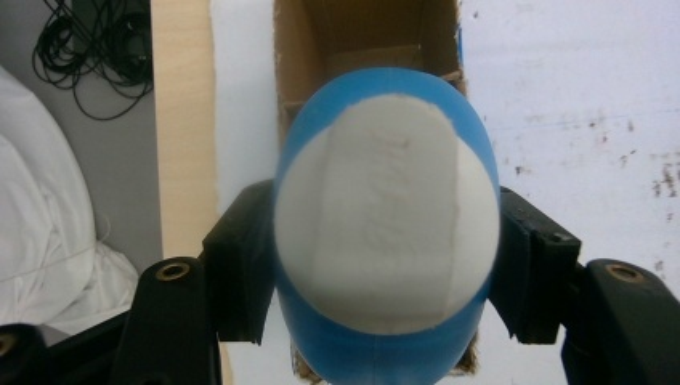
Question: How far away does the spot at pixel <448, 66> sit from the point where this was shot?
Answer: about 0.20 meters

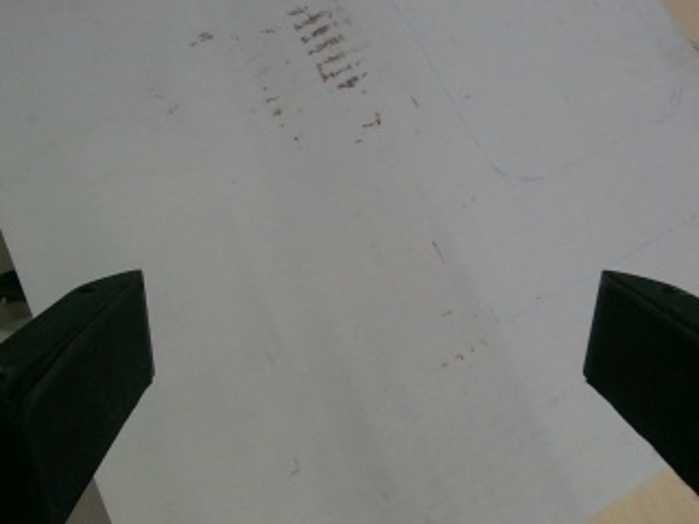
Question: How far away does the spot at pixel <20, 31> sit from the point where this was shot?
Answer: about 0.30 meters

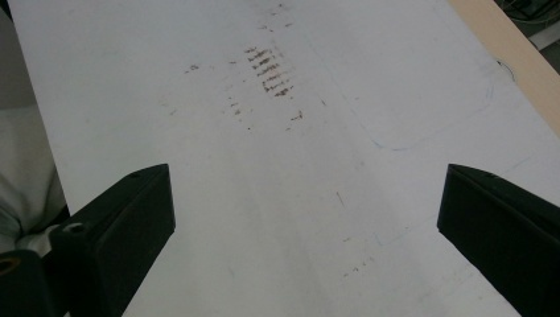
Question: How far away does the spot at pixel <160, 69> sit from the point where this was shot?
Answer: about 0.32 meters

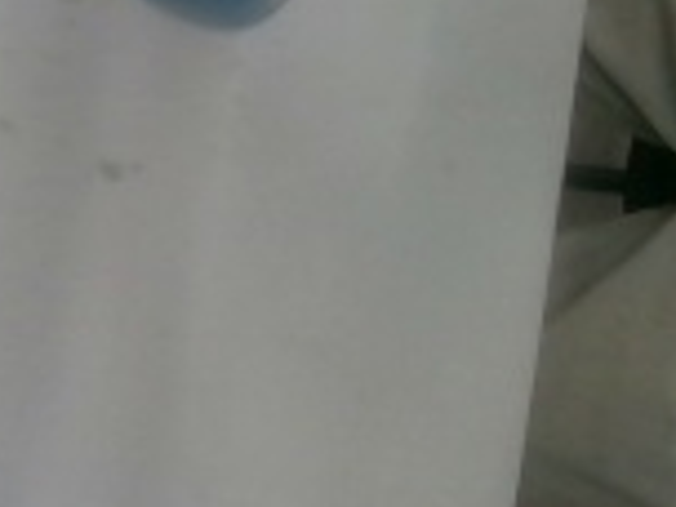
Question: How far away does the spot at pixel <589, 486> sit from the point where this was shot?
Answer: about 0.51 meters

